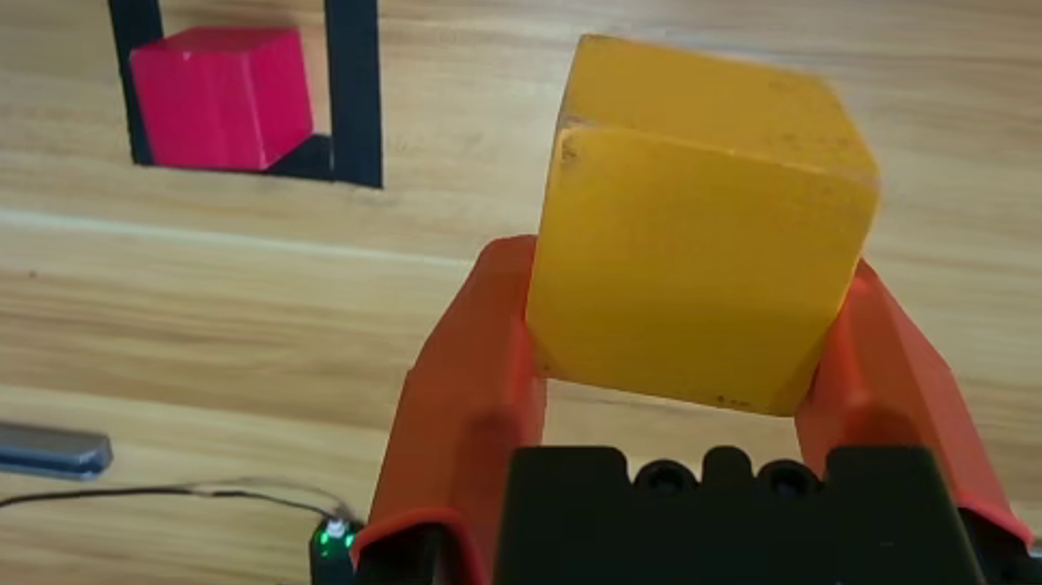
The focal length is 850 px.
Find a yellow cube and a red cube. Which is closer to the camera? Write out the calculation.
Yellow cube: pixel (696, 222), depth ~ 11.1 cm
Red cube: pixel (218, 97), depth ~ 27.0 cm
Depths: 11.1 < 27.0
Answer: yellow cube
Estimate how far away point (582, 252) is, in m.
0.114
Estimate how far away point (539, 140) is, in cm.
31.7
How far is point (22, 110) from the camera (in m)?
0.327
